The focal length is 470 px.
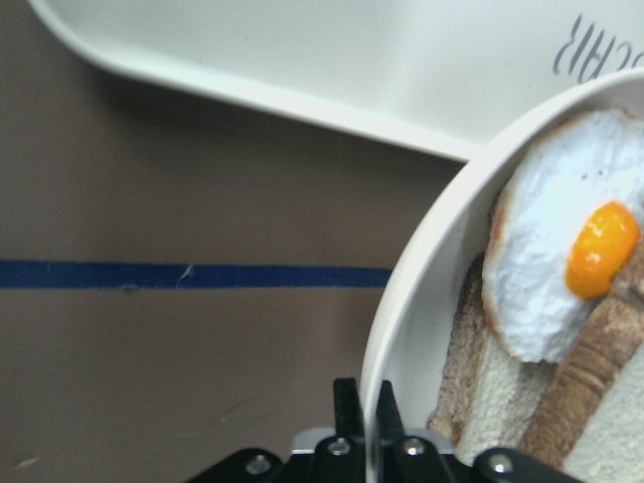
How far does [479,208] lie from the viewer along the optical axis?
0.150 meters

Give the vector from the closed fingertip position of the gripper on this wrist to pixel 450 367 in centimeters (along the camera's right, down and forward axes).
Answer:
(3.4, -1.1, 1.3)

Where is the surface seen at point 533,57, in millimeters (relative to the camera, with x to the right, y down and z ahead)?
(104, -92, 232)

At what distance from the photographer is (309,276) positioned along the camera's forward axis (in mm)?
208

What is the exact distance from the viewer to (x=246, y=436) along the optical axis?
216 mm

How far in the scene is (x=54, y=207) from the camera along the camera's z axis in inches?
6.03

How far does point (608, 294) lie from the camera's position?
155 millimetres

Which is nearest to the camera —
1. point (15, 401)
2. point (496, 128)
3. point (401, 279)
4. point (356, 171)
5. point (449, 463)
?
point (449, 463)

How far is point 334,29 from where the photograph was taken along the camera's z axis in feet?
0.586

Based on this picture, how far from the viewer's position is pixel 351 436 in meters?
0.120

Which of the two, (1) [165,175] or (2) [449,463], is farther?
(1) [165,175]

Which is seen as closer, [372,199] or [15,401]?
[15,401]

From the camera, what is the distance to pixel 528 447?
0.161 metres

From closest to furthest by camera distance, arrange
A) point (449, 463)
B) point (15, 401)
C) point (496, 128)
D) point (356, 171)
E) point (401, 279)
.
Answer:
point (449, 463), point (401, 279), point (15, 401), point (356, 171), point (496, 128)

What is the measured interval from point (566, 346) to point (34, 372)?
0.615 feet

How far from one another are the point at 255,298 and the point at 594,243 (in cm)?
12.8

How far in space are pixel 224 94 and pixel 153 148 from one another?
31 mm

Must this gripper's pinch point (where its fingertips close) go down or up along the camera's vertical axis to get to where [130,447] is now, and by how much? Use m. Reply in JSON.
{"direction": "down", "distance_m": 0.026}

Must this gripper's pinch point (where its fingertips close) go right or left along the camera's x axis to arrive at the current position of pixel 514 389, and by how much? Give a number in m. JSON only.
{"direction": "right", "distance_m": 0.055}

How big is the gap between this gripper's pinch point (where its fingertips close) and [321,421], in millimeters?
82

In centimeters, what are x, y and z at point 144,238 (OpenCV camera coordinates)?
(-6.6, -0.2, 17.0)

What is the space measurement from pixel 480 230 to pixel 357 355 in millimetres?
105

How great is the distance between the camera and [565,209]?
0.488 ft

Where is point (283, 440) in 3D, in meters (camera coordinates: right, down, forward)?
(-0.020, 0.096, 0.227)

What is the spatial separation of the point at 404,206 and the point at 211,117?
9.9 centimetres

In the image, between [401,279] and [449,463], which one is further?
[401,279]

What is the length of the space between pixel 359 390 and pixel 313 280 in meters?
0.073
